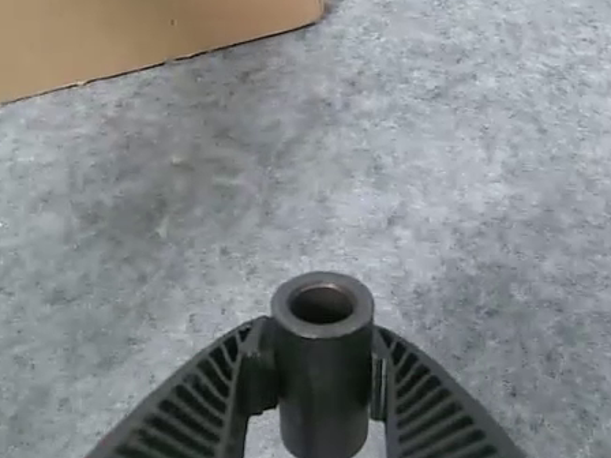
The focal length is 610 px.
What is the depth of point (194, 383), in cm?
10.7
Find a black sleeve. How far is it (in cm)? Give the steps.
Pixel: (322, 370)
Endpoints: (274, 371), (371, 366)
Size in pixels = √((371 - 274)² + (371 - 366)²) = 97 px
True size ≈ 1.9 cm
Distance = focal length · true size / size in pixels = 610 · 1.9 / 97 = 11.9 cm
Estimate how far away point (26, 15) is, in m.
0.259
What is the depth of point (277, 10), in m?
0.285
